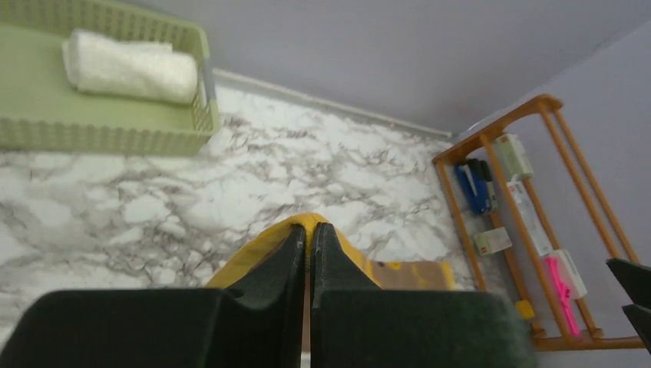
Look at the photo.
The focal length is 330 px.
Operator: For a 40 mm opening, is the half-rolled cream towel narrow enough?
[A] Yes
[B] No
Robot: [B] No
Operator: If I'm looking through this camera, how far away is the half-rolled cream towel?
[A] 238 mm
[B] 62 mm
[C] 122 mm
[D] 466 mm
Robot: [D] 466 mm
